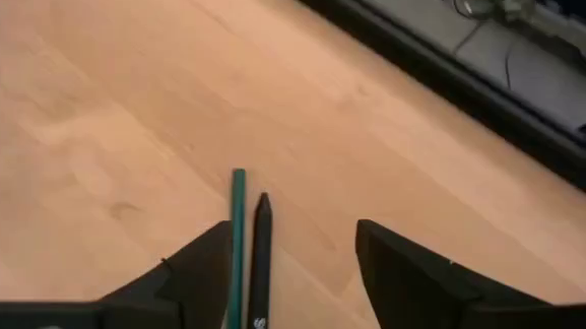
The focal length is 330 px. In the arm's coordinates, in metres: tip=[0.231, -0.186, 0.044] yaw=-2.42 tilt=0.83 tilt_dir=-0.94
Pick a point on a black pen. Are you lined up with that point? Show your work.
Black pen: at (259, 277)
Where the gripper would land, going straight down: (273, 267)
Offset right in the image: about -0.006 m
Offset up in the image: about -0.005 m
Image right, in the arm's axes = (cos(yaw), sin(yaw)) = (cos(-2.42), sin(-2.42)) = (-0.751, -0.661)
Image up, in the arm's axes = (-sin(yaw), cos(yaw)) = (0.661, -0.751)
Move = offset right * image right + offset up * image up = -0.006 * (-0.751, -0.661) + (-0.005) * (0.661, -0.751) = (0.001, 0.008) m
Target = tip + move = (0.231, -0.186) + (0.001, 0.008) = (0.232, -0.178) m
Length of the move = sqrt(0.001^2 + 0.008^2) = 0.008 m
Lined up (within 0.02 m)? 0.008 < 0.02, so yes
